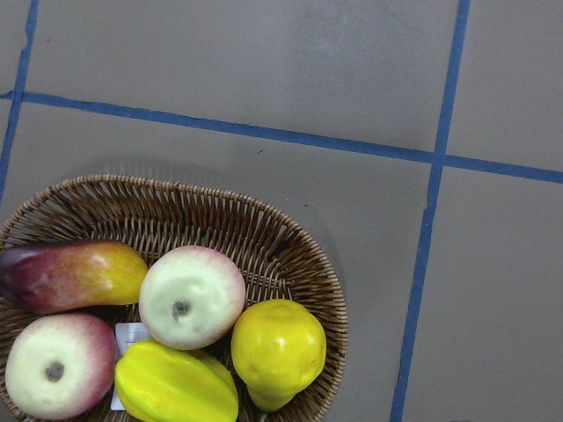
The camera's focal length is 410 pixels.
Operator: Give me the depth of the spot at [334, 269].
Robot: approximately 14.4 inches
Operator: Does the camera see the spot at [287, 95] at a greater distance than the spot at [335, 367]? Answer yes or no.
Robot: yes
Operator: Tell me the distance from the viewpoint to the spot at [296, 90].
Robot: approximately 14.7 inches
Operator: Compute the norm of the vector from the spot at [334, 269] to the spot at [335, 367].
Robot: approximately 3.3 inches
